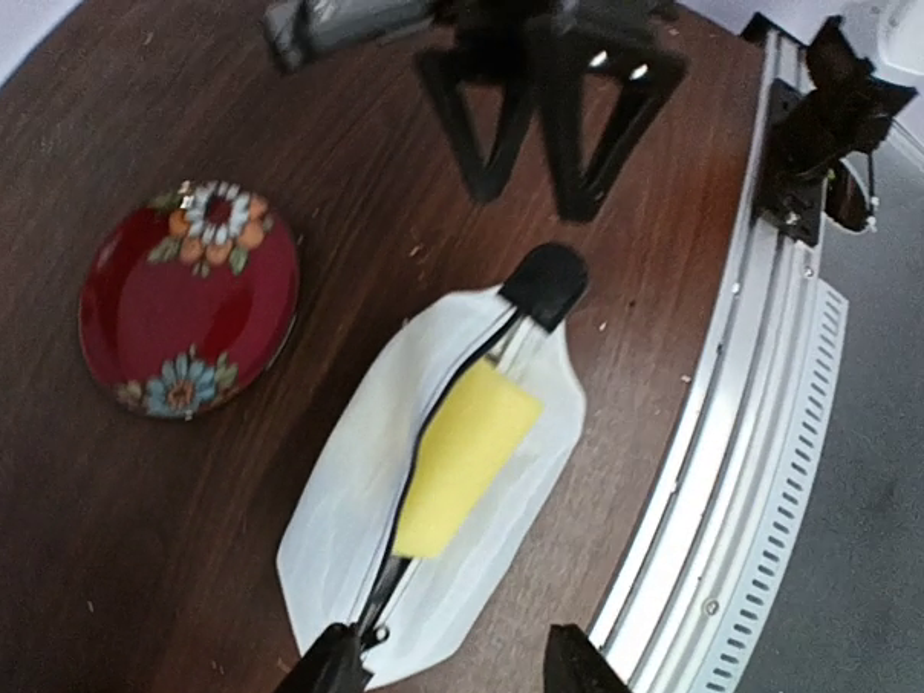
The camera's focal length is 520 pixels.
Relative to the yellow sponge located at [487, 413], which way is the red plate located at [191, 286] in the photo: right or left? left
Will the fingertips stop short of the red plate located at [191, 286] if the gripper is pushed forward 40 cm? no
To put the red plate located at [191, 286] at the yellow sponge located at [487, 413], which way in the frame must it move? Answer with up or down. down
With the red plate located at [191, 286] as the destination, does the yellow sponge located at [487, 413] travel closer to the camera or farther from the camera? farther
